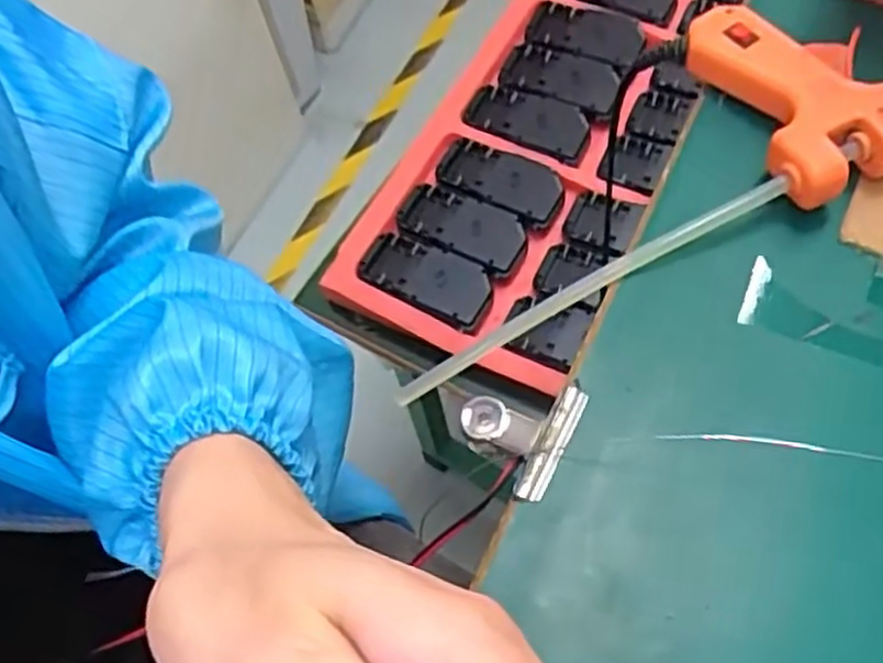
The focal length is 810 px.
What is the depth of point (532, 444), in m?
0.320
